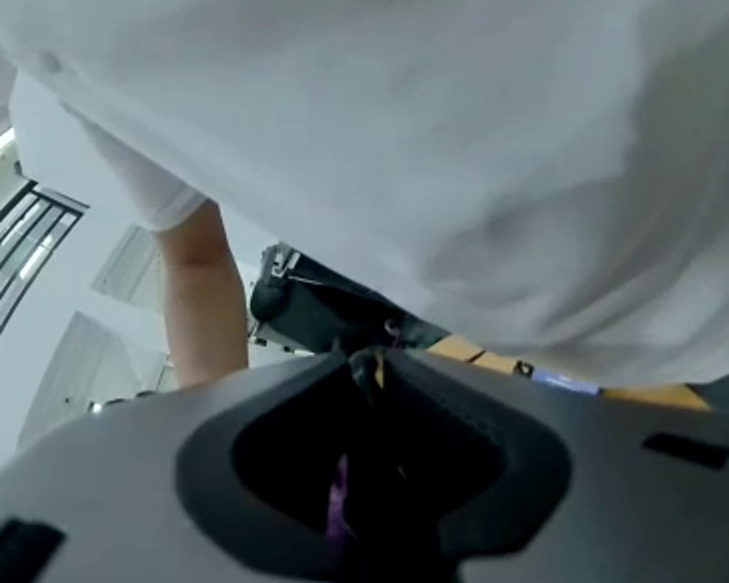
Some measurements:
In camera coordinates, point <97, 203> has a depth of 7.7 ft.
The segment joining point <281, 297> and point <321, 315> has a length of 0.8 ft.
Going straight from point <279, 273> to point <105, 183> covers 6.9 ft.
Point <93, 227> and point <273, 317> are 7.2 ft apart.
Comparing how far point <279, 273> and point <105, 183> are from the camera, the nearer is point <279, 273>.
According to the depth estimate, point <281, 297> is 5.7 ft from the camera.
